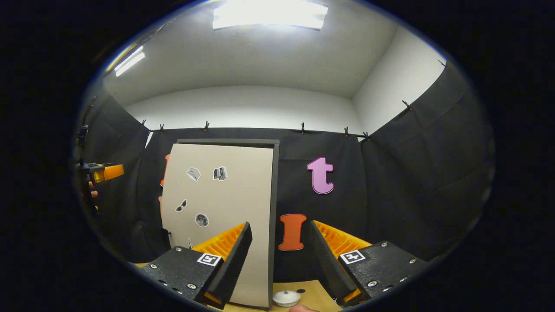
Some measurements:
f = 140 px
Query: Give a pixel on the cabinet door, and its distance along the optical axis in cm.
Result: (221, 208), 31.7 centimetres
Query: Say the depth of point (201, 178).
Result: 34.0 centimetres
